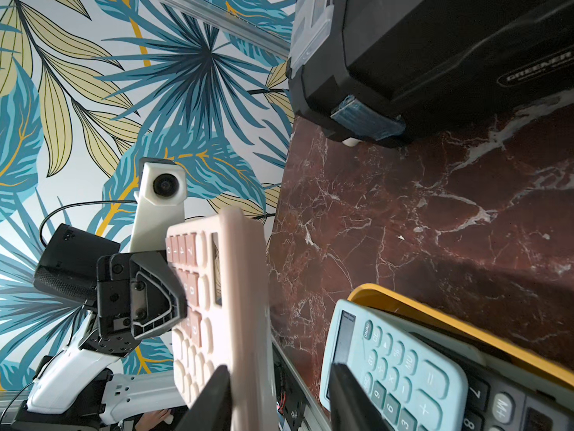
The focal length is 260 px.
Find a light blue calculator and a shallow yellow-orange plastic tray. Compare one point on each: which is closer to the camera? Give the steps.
Light blue calculator: at (413, 382), depth ≈ 20.6 cm
Shallow yellow-orange plastic tray: at (369, 295), depth ≈ 31.3 cm
Compare the depths: 20.6 < 31.3
Closer: light blue calculator
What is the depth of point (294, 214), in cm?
66.6
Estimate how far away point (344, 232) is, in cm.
46.6
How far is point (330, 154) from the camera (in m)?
0.547
